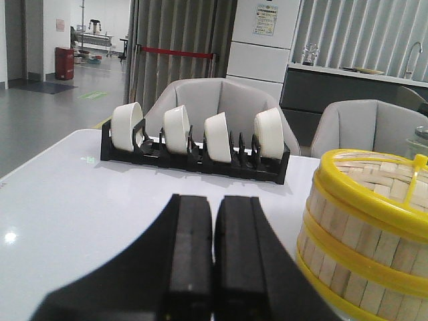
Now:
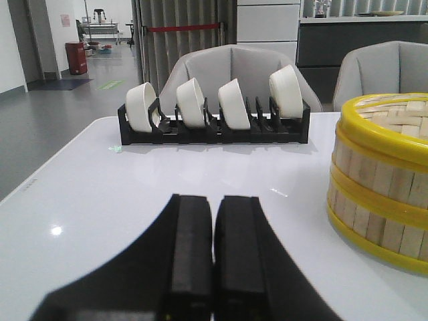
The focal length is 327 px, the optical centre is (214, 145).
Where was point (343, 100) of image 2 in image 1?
[321, 148]
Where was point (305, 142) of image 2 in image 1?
[282, 183]
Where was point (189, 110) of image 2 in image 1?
[174, 135]
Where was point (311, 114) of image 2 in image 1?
[290, 156]
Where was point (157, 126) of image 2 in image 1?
[139, 146]
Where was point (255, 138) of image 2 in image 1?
[234, 172]
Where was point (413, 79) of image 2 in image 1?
[387, 139]
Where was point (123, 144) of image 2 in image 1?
[102, 159]
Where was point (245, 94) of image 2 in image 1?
[230, 128]
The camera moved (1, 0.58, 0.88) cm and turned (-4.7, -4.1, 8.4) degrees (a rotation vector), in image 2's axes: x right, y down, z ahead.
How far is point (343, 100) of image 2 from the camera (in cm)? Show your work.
In image 1: (321, 148)
Lens distortion: small
Without the rotation = (321, 148) rotated by (4.7, 4.1, -8.4) degrees = (345, 103)
Shift in y = 103 − 100 = 3 px, too small to triangulate
Depth ≈ 97.6 cm
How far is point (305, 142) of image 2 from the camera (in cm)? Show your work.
In image 1: (282, 183)
Lens distortion: small
Without the rotation = (282, 183) rotated by (4.7, 4.1, -8.4) degrees = (309, 144)
Shift in x = 309 − 305 = 4 px, too small to triangulate
Depth ≈ 69.4 cm
